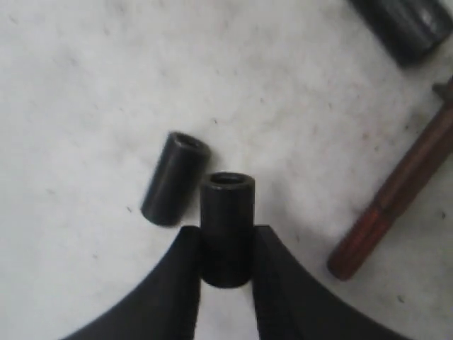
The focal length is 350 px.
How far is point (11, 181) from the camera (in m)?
0.185
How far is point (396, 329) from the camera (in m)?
0.122
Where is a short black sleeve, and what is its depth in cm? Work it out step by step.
Pixel: (226, 227)
Opposite edges: (227, 172), (227, 287)
Span in the image = 287 - 172 = 115 px
Physical span ~ 3.7 cm
Depth = focal length * physical span / span in the image = 350 * 3.7 / 115 = 11.3 cm
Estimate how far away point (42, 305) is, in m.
0.186
